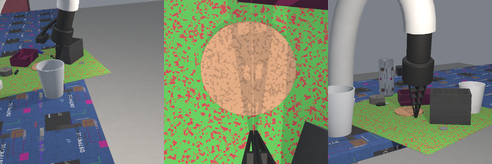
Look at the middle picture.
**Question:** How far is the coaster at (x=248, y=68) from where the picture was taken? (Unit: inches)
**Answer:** The depth is 4.5in.

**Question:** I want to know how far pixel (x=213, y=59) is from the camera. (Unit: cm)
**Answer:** It's about 11.2cm away.

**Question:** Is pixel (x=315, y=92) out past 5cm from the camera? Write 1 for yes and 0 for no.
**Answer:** 1

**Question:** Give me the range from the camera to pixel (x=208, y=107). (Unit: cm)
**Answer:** The camera is 11.3cm from pixel (x=208, y=107).

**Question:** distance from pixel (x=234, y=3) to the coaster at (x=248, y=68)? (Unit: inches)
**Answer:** Roughly 2.6in.

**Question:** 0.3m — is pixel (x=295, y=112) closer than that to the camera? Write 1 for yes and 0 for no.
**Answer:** 1

